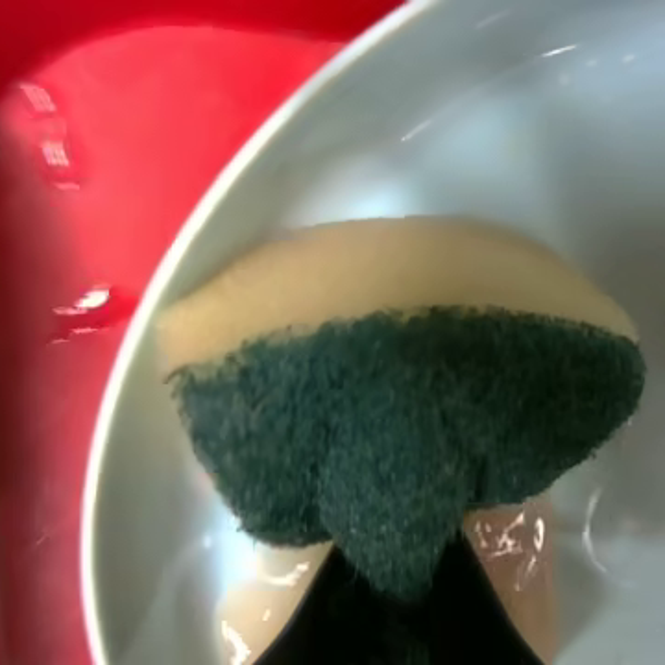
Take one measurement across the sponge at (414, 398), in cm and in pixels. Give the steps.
Real span ≈ 4.7 cm
Endpoints: (276, 240), (505, 503)
Span in pixels = √((505 − 276)² + (503 − 240)²) = 349 px
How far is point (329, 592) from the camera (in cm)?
6.8
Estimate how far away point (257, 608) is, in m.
0.099
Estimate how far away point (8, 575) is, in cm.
9.7
